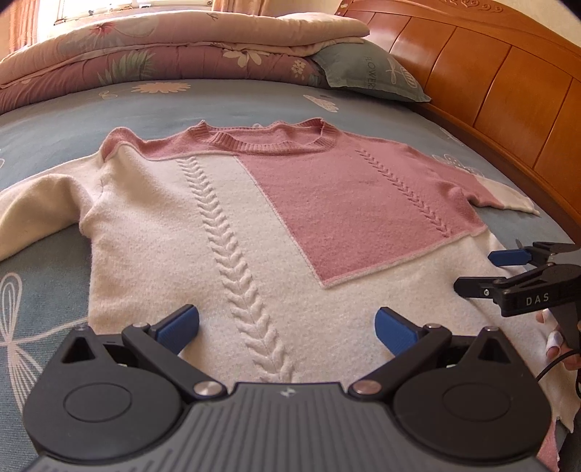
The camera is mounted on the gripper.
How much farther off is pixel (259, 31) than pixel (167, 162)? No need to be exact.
~371 millimetres
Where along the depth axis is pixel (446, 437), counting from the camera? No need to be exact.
~38 millimetres
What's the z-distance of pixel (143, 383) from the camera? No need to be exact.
~57 millimetres
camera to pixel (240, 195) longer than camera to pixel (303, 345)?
yes
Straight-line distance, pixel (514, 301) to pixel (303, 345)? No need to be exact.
~154 millimetres
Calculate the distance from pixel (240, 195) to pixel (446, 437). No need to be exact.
~232 millimetres
